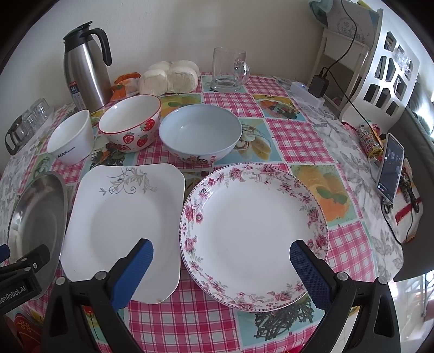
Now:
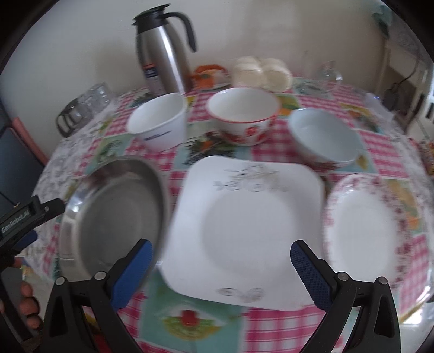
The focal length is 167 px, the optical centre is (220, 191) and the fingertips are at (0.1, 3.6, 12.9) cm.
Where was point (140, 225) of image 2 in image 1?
[56, 232]
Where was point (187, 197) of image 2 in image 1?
[78, 205]
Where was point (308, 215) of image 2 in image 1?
[170, 212]
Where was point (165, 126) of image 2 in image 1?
[69, 144]
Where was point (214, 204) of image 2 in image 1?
[100, 208]
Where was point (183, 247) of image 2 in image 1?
[77, 247]
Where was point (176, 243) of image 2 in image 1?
[72, 245]
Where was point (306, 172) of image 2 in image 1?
[171, 170]
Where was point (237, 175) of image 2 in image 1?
[117, 181]
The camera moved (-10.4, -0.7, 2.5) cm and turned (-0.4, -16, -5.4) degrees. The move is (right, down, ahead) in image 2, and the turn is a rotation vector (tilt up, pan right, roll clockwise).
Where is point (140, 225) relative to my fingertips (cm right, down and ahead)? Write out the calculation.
Match in image 1: (56, 232)
Lens distortion: too large to triangulate
Estimated depth ~ 20.6 cm
Right of the camera ~ -10.9 cm
Down from the camera ~ 4.7 cm
From the fingertips = (right, down, depth) - fingertips = (-10.9, 4.7, 20.6) - (0.1, 3.6, 12.9) = (-11.0, 1.1, 7.7) cm
Would closing now pinch that exact spot? no
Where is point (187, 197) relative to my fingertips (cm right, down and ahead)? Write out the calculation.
Match in image 1: (78, 205)
Lens distortion: too large to triangulate
Estimated depth ~ 19.3 cm
Right of the camera = (x - centre x) * depth / focal length = (187 - 220) * 19.3 / 167 = -3.8 cm
Down from the camera = (y - centre y) * depth / focal length = (197 - 191) * 19.3 / 167 = 0.7 cm
From the fingertips = (right, down, depth) - fingertips = (-3.8, 0.7, 19.3) - (0.1, 3.6, 12.9) = (-3.9, -2.9, 6.4) cm
Would closing now pinch that exact spot? no
